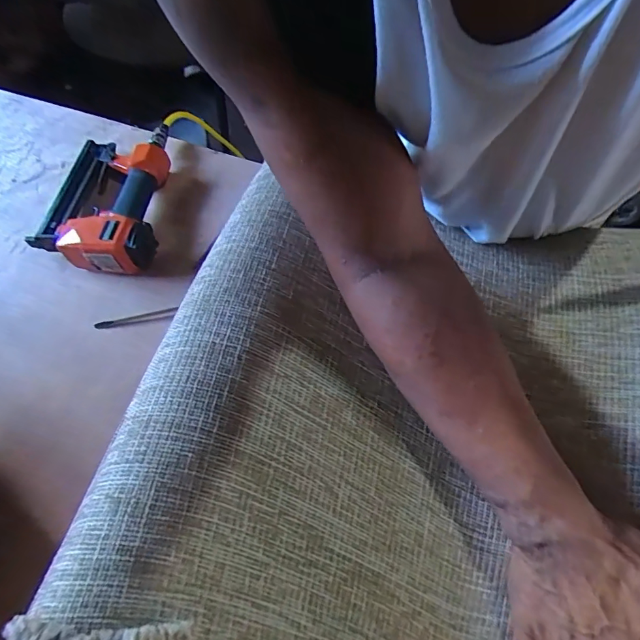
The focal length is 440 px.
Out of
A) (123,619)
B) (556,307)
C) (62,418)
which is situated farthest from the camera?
(62,418)

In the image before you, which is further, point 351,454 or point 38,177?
point 38,177

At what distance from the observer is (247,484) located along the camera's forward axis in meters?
0.287

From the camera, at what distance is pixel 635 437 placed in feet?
1.126

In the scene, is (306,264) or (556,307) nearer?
(306,264)

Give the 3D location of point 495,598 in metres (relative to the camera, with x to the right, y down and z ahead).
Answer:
(0.133, 0.211, 0.331)

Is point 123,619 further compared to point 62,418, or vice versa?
point 62,418

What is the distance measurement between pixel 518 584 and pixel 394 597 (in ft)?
0.290

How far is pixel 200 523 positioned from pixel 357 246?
203 mm

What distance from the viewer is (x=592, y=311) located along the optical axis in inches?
15.87

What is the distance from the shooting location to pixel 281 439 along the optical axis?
12.10 inches

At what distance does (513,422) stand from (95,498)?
0.272 meters

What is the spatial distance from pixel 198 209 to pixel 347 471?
46.3 centimetres

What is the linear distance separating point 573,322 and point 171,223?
500 mm

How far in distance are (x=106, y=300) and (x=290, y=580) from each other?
0.437 m

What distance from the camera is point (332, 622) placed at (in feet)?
0.980

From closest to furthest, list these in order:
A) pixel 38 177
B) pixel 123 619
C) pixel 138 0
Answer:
pixel 123 619
pixel 38 177
pixel 138 0

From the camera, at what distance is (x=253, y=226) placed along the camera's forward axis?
367mm

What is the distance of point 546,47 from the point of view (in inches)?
8.18

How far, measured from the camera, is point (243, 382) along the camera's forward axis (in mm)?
304

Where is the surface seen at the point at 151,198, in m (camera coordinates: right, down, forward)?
(-0.231, -0.167, 0.598)

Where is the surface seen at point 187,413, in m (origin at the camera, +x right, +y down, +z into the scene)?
(-0.087, 0.061, 0.286)

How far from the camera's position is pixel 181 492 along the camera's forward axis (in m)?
0.268
